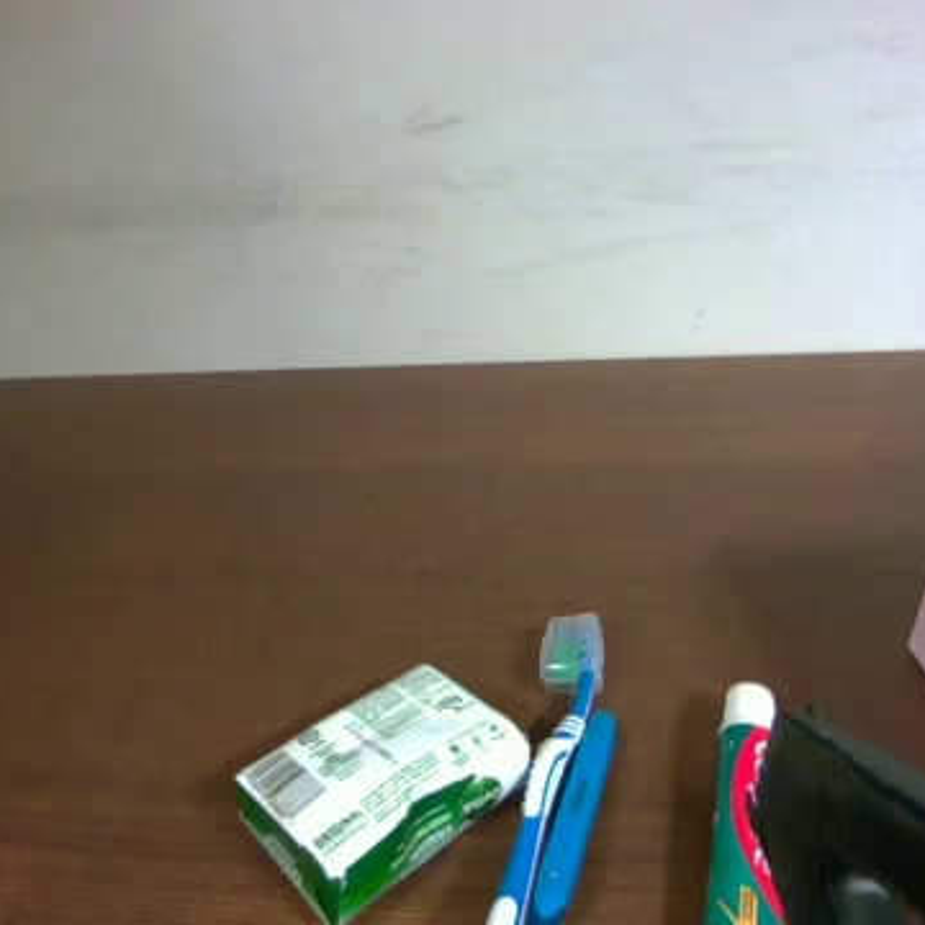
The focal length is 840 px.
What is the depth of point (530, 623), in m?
0.37
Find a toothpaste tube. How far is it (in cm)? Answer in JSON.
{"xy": [738, 859], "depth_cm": 24.4}
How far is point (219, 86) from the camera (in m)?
0.56
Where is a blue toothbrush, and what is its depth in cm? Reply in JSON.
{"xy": [574, 643], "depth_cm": 33.3}
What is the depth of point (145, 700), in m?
0.35
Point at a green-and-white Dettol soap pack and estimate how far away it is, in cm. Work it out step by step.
Pixel: (373, 787)
Edges: (276, 859), (482, 701)
Size in pixels = √((482 − 276)² + (859 − 701)²) = 260 px
Actual size ≈ 8.5 cm
Depth = focal length × actual size / size in pixels = 840 × 8.5 / 260 = 27.5 cm
